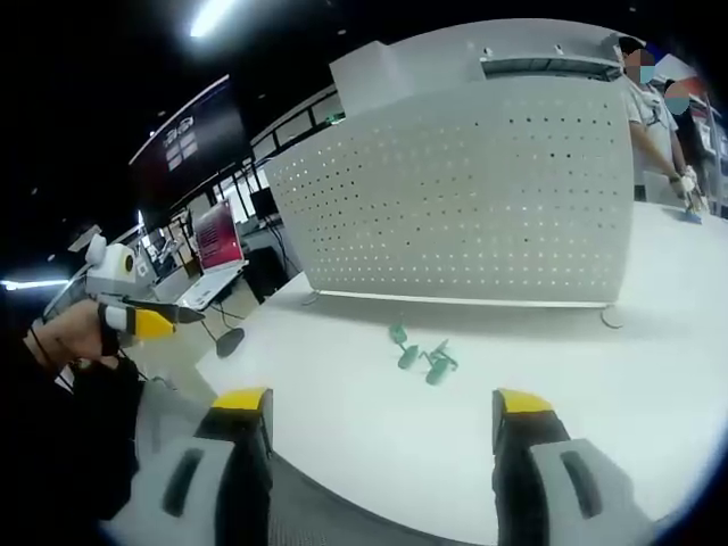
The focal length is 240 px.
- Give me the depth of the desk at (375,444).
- Roughly 24.7 centimetres.
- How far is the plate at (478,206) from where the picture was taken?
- Roughly 33.2 centimetres.
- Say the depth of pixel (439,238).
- Roughly 39.3 centimetres.
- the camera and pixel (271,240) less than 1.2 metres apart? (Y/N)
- N.
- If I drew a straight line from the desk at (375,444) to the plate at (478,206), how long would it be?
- Roughly 35.9 centimetres.
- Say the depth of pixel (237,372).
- Roughly 43.1 centimetres.
